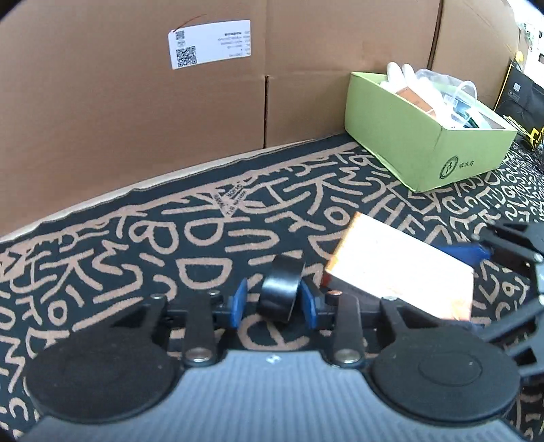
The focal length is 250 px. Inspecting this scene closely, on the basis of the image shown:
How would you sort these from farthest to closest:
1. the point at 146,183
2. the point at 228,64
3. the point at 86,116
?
the point at 146,183, the point at 228,64, the point at 86,116

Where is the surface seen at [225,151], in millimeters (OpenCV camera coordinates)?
(-54, -80, 283)

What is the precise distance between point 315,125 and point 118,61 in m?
0.25

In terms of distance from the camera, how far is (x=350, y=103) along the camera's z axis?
307 millimetres

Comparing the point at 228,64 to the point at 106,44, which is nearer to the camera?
the point at 106,44

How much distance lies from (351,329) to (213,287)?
114 mm

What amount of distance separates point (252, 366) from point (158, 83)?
0.776ft

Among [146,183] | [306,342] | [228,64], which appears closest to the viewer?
[306,342]

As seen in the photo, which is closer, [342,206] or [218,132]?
[342,206]

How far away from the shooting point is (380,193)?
9.60 inches

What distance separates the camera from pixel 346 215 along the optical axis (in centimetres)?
21.9

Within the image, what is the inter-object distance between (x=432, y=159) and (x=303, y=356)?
236 millimetres

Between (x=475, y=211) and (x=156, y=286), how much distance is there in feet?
1.11

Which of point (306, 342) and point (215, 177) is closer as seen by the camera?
point (306, 342)

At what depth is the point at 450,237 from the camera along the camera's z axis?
0.665 feet

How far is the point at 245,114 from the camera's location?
262 mm

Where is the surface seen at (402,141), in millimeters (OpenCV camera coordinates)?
(143, -86, 242)

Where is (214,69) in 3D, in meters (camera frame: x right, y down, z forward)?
(-0.056, -0.147, 0.210)

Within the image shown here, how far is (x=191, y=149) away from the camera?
0.26 meters

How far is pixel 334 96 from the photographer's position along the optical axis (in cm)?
29.8

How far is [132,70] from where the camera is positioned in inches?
6.72

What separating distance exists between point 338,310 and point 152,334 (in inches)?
2.58

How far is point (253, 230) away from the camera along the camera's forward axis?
0.666 ft
